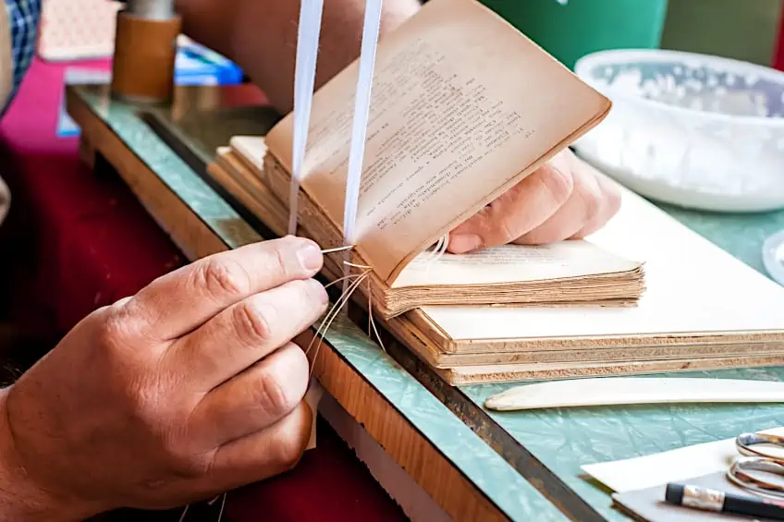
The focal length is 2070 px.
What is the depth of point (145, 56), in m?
1.24
